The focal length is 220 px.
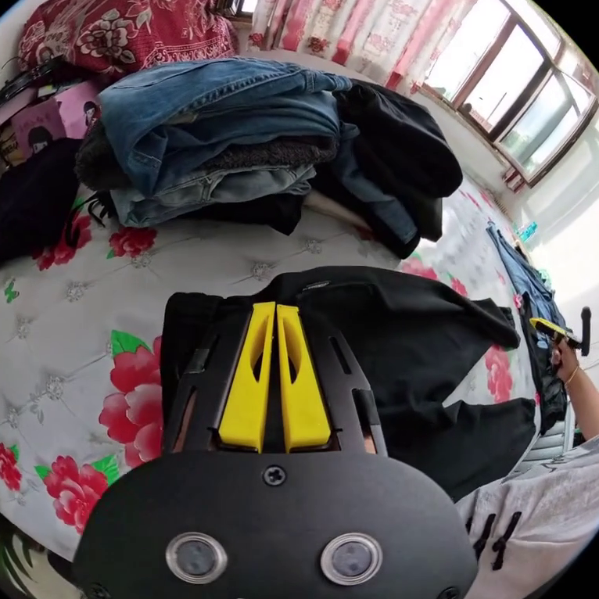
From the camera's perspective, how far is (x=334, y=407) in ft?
0.23

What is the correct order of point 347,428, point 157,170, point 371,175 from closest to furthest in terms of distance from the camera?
point 347,428 → point 157,170 → point 371,175

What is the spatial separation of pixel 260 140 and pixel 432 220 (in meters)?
0.33

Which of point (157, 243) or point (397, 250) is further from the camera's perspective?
point (397, 250)

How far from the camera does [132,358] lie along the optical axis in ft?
0.65

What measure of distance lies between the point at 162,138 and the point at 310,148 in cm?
17.0

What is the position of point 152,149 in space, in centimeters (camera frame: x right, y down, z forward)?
(-11.9, -12.6, 13.1)

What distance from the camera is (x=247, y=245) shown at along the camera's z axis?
1.038ft

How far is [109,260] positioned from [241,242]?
197mm

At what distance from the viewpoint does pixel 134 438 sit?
0.532 ft

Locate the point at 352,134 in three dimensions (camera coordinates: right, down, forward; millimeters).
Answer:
(78, -227, 252)

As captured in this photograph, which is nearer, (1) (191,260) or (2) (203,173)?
(2) (203,173)

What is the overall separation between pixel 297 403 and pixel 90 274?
32.2 centimetres

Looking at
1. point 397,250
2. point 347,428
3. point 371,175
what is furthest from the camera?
point 397,250

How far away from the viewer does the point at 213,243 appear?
0.977 feet

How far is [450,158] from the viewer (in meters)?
0.27

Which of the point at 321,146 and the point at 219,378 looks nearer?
the point at 219,378

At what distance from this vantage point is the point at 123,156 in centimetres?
11.9

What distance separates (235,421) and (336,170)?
348 mm

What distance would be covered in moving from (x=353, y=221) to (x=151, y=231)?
35.5 cm

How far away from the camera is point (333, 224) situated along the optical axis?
40.6 centimetres

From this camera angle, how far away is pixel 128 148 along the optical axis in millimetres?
114

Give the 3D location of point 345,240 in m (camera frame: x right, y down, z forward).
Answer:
(0.086, -0.109, 0.396)
